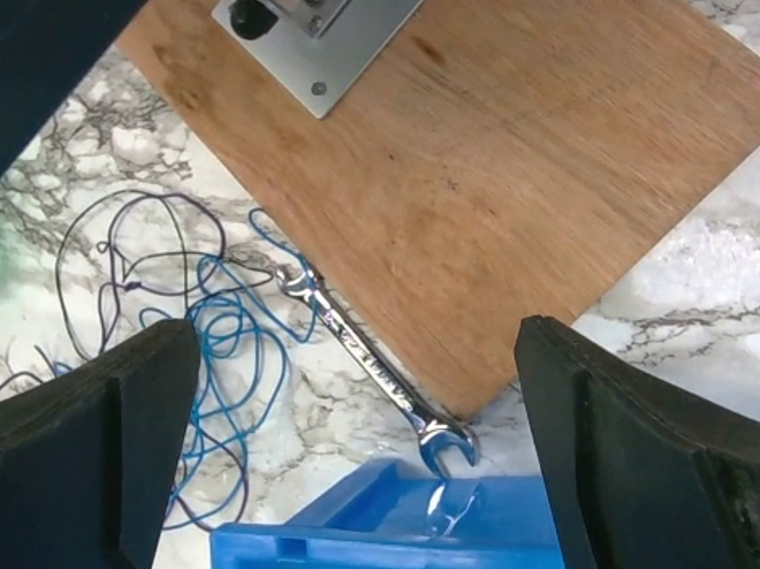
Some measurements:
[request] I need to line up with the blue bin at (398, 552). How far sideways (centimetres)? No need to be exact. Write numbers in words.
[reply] right one centimetre
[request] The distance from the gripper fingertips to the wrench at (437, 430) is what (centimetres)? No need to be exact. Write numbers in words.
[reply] twenty centimetres
